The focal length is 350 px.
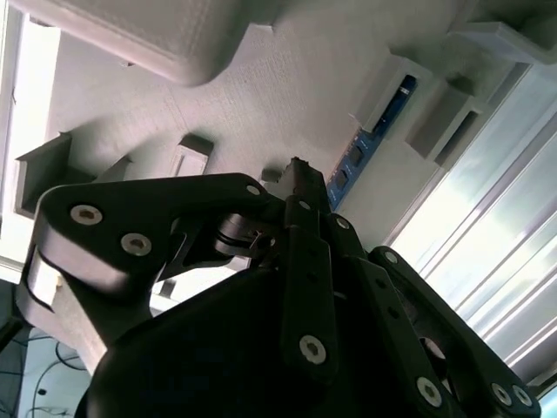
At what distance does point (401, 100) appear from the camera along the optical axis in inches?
6.07

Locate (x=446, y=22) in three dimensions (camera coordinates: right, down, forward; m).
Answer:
(0.080, -0.087, 0.162)

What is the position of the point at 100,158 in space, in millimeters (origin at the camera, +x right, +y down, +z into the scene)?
(-101, -27, 195)

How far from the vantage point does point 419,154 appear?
7.59 inches

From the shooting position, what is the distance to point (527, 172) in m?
0.202

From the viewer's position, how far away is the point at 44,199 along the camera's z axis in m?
0.074

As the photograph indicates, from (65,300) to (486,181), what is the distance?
0.218 m

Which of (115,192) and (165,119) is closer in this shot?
(115,192)

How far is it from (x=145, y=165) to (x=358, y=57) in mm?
128

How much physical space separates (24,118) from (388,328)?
21.5 centimetres

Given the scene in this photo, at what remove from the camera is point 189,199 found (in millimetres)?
99

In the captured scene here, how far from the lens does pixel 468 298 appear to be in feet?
0.817

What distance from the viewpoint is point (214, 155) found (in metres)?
0.193

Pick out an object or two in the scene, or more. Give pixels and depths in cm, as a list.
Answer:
- bluish strip carrying dark chips (359, 150): 17.2 cm

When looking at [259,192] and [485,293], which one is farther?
[485,293]

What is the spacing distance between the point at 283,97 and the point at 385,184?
78 millimetres

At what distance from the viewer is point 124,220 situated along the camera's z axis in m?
0.080

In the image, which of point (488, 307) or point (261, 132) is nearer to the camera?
point (261, 132)
